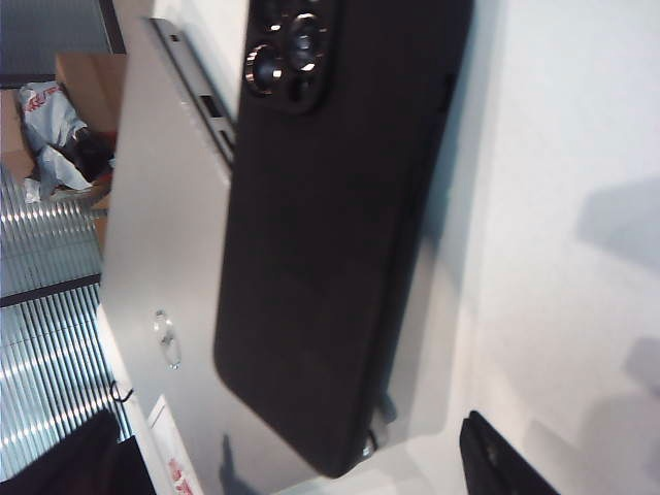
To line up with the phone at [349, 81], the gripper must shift right.
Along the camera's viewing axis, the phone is 135 mm out.
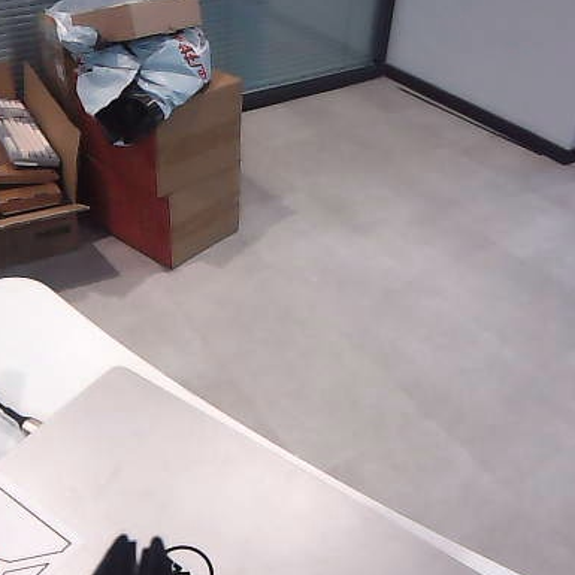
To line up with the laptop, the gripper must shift right.
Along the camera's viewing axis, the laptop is 425 mm out.
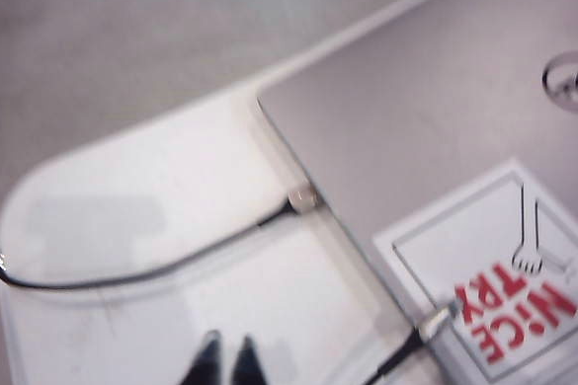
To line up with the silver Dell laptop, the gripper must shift right.
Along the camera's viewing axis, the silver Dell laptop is 267 mm out.
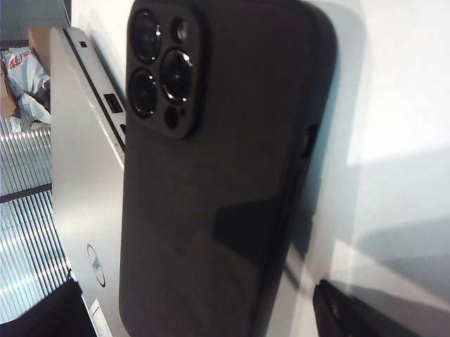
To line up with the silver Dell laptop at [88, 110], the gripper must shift left.
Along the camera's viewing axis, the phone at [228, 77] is 91 mm out.
